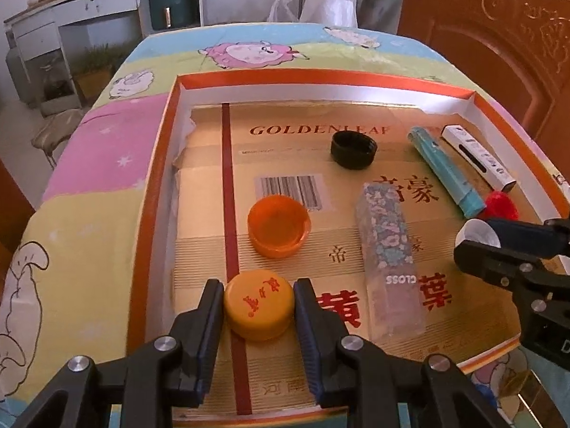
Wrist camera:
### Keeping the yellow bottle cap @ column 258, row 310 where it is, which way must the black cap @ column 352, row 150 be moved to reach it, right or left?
left

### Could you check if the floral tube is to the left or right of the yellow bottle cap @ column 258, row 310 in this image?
right

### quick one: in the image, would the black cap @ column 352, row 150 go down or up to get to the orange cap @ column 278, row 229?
down

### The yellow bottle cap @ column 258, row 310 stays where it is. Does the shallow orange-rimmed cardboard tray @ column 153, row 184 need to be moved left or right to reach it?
right

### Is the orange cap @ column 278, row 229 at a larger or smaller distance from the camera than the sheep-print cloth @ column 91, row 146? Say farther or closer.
closer

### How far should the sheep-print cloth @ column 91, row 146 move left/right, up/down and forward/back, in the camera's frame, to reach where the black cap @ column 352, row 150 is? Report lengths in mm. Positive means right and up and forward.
(+193, -15, -34)

